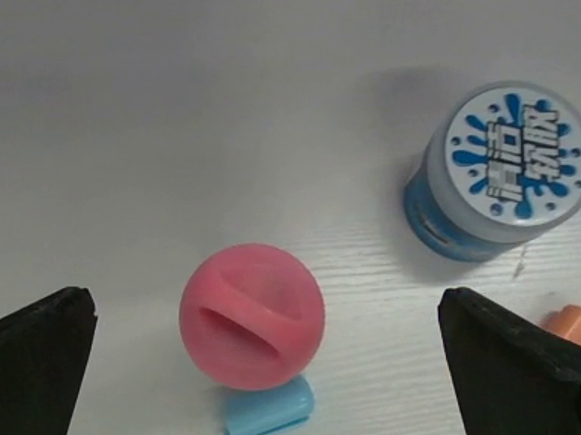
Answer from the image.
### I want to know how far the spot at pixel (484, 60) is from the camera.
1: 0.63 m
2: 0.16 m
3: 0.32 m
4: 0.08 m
3

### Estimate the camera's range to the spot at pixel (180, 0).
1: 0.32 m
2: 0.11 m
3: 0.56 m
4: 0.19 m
1

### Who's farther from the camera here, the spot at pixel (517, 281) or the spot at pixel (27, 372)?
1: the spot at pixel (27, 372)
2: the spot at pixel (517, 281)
2

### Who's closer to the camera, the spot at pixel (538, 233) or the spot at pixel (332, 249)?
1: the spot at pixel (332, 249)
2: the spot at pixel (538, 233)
2

